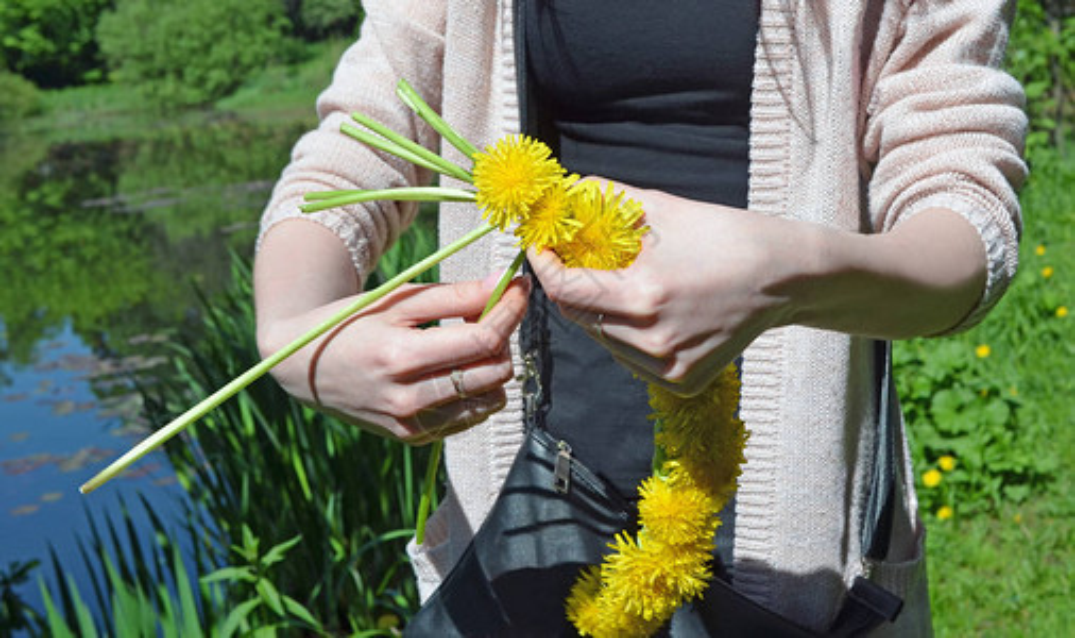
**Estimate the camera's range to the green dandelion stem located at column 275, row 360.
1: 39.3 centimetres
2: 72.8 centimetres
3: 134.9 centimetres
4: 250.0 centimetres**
2: 72.8 centimetres

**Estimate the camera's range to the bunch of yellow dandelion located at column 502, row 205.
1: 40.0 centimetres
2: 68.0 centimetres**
2: 68.0 centimetres

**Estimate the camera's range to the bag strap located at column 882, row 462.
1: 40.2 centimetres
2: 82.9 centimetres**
2: 82.9 centimetres

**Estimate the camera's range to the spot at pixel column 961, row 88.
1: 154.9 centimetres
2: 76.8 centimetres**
2: 76.8 centimetres

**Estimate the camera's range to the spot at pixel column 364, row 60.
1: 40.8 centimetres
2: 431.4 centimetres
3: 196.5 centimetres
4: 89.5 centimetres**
4: 89.5 centimetres

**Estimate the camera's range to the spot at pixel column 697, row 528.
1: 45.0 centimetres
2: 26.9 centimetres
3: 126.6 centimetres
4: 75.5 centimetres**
4: 75.5 centimetres

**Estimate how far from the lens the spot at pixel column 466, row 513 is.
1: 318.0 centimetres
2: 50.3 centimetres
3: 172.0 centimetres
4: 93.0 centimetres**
4: 93.0 centimetres

